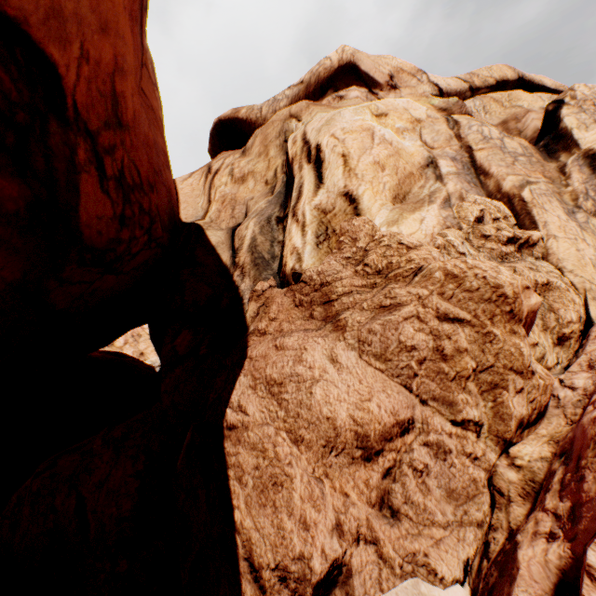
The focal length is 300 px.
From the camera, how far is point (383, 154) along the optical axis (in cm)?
562

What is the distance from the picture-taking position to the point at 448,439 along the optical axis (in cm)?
317

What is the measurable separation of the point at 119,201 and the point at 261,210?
10.5 ft

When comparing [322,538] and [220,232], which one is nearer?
[322,538]

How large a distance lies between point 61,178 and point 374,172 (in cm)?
484

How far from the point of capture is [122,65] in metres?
4.34

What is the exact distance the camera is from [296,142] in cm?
631

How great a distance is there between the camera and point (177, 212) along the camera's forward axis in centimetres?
773

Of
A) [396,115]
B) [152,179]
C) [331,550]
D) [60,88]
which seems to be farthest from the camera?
[396,115]

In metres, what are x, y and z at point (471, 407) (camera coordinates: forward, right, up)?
(3.16, 1.84, -1.16)

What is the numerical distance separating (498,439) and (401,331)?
56.2 inches

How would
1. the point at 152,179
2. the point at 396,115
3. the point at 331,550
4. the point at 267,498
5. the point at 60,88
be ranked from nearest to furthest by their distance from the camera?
the point at 331,550, the point at 267,498, the point at 60,88, the point at 152,179, the point at 396,115

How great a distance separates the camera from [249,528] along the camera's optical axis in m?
3.02

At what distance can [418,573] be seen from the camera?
9.08 ft

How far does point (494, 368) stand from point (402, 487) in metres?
1.58

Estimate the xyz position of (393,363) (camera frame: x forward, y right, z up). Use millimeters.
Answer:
(3443, 1103, -759)

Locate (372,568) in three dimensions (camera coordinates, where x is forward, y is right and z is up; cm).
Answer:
(284, 71, -258)

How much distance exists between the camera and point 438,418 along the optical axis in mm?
3217

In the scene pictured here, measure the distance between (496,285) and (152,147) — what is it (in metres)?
5.95

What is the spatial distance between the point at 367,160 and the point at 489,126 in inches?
170

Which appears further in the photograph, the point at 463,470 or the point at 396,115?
the point at 396,115

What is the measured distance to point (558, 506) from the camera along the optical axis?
7.04ft

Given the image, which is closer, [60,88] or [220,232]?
[60,88]
